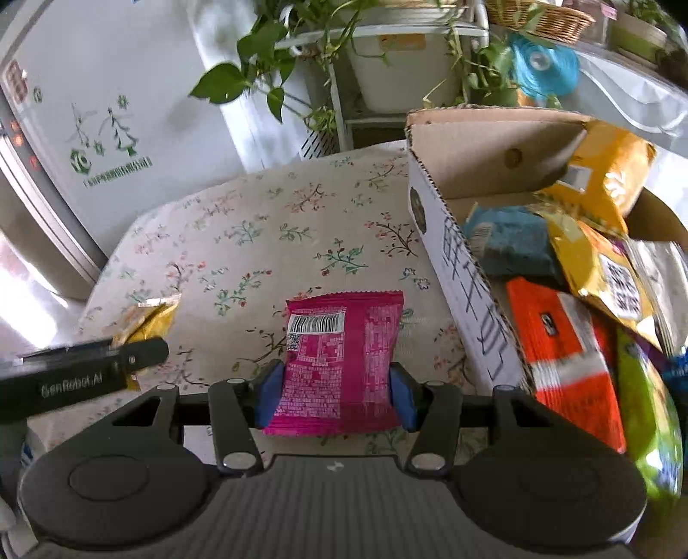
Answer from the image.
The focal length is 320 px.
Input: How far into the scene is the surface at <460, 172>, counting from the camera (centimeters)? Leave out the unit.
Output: 22.3
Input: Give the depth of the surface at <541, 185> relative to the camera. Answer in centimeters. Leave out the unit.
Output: 23.4
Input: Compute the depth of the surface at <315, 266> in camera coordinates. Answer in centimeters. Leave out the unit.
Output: 24.6
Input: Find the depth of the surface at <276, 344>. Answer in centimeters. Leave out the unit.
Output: 20.5
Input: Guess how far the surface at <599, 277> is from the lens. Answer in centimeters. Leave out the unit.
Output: 10.1
